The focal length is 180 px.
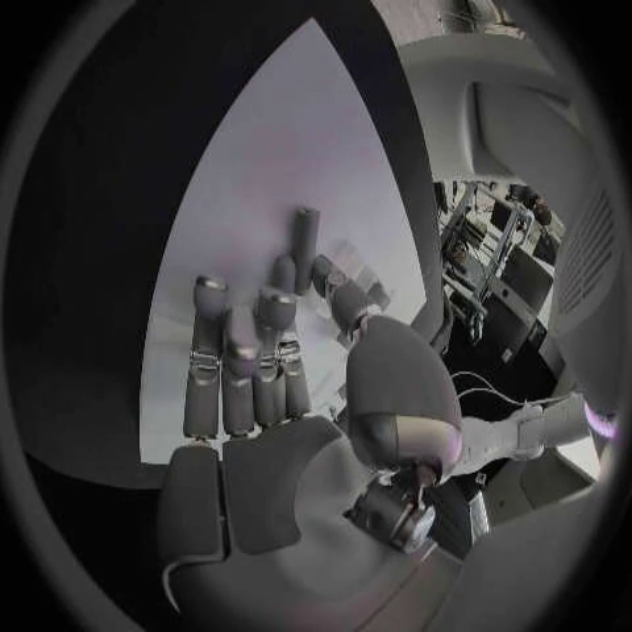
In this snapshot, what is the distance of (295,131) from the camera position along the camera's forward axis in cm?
8.0

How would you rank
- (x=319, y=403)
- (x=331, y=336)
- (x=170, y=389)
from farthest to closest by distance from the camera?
(x=319, y=403), (x=331, y=336), (x=170, y=389)

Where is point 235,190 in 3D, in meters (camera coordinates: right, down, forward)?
(-0.042, -0.055, 0.083)

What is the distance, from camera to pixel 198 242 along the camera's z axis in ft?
0.284

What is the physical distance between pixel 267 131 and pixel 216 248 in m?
0.061

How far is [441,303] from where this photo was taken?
1.432ft

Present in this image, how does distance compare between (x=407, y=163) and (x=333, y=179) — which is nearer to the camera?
(x=333, y=179)

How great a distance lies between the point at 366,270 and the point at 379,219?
4.0 cm

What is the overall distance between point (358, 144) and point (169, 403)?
0.234 m

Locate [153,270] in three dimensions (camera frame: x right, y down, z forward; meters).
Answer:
(-0.094, -0.021, 0.079)

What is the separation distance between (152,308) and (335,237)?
0.137 meters

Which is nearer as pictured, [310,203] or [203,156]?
[203,156]

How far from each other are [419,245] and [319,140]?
181 millimetres

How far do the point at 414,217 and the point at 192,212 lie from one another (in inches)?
8.16

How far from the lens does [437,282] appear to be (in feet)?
1.058

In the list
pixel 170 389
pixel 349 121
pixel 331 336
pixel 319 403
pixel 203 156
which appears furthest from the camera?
pixel 319 403

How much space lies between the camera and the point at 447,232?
89.2cm

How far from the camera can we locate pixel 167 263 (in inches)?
3.23

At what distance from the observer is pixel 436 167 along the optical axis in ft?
0.711

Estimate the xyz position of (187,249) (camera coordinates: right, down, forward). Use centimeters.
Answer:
(-7.2, -3.0, 8.5)

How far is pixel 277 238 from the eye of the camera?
110mm

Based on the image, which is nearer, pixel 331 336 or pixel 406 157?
pixel 406 157

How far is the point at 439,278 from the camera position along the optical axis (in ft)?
1.039
